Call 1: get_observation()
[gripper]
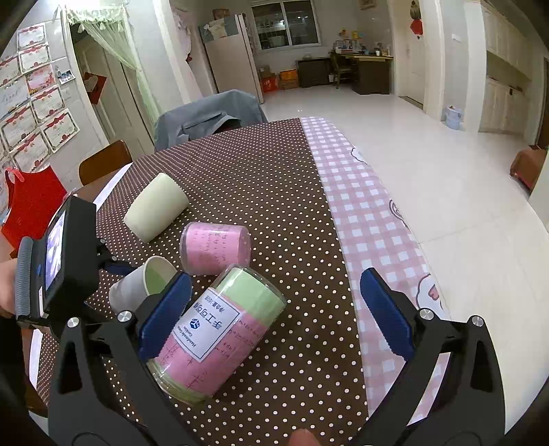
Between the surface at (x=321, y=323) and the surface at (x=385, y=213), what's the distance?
roughly 17.3cm
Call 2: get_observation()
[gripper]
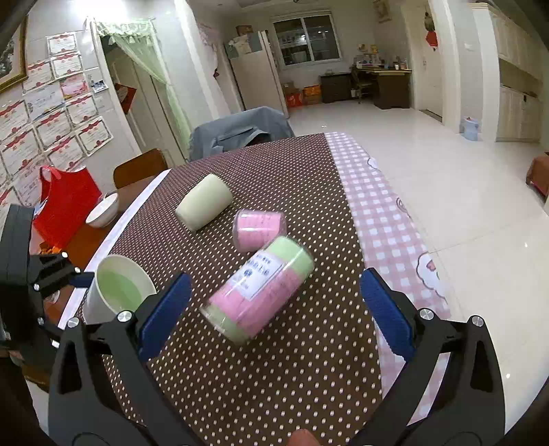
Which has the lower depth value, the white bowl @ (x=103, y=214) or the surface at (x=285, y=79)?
the white bowl @ (x=103, y=214)
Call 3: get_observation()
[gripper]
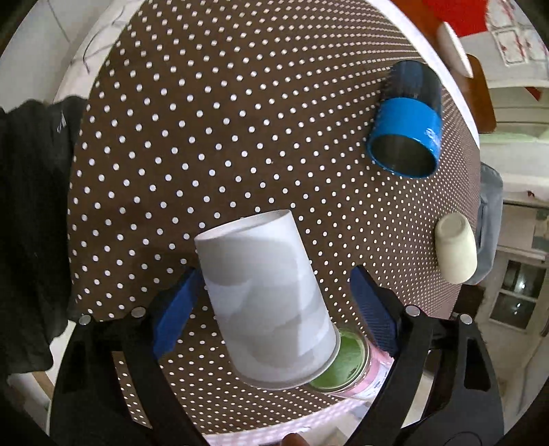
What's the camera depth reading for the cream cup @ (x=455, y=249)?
roughly 22.1cm
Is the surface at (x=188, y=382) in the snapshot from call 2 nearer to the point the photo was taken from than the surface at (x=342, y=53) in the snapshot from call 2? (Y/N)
Y
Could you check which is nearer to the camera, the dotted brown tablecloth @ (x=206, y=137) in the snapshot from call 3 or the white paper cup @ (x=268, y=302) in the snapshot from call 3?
the white paper cup
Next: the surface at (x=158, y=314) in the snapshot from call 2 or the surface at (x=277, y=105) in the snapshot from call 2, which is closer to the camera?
the surface at (x=158, y=314) in the snapshot from call 2
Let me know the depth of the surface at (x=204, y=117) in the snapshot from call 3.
roughly 11.0cm
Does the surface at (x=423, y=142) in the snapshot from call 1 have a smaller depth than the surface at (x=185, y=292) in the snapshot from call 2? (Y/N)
N
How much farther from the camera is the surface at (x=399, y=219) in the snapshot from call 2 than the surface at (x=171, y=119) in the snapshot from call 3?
19.9cm
